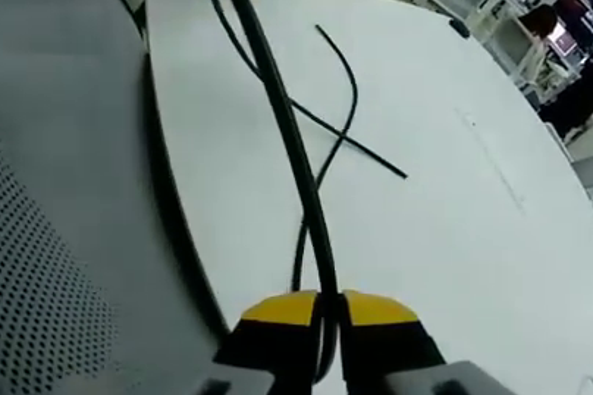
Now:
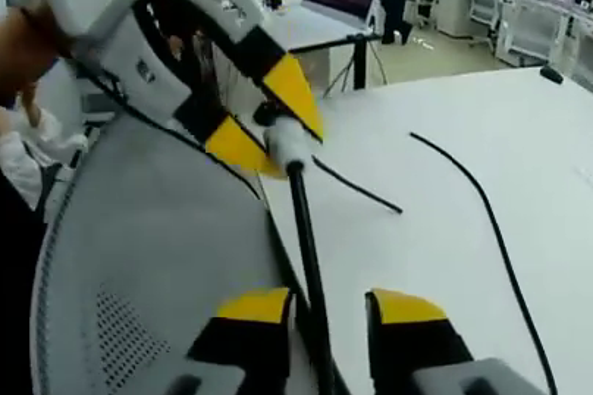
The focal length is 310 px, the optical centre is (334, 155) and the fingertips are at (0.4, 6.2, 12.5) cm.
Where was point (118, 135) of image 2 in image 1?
out of view
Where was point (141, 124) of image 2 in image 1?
out of view
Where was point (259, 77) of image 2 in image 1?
out of view
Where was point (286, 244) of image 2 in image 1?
[158, 98]
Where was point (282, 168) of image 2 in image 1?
out of view
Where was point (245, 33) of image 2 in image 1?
out of view
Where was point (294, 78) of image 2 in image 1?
out of view
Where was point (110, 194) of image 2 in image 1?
[4, 1]
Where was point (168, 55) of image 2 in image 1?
out of view
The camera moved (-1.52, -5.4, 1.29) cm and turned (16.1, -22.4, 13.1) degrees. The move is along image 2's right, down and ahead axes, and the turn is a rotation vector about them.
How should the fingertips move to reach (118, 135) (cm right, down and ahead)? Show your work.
Match in image 1: out of view, so can't triangulate
Depth by eye ≈ 19.4 cm
Right of the camera ≈ -16.5 cm
Down from the camera ≈ -1.5 cm
From the fingertips = (right, down, depth) - fingertips = (-16.5, -1.5, 19.4) - (0.4, 6.2, 12.5) = (-16.9, -7.7, 6.9) cm
Would the fingertips close on that exact spot? no
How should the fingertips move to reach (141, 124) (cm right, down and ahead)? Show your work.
Match in image 1: out of view, so can't triangulate
Depth by eye ≈ 22.8 cm
Right of the camera ≈ -16.5 cm
Down from the camera ≈ -2.7 cm
From the fingertips = (right, down, depth) - fingertips = (-16.5, -2.7, 22.8) - (0.4, 6.2, 12.5) = (-16.9, -8.9, 10.3) cm
Would the fingertips close on that exact spot? no
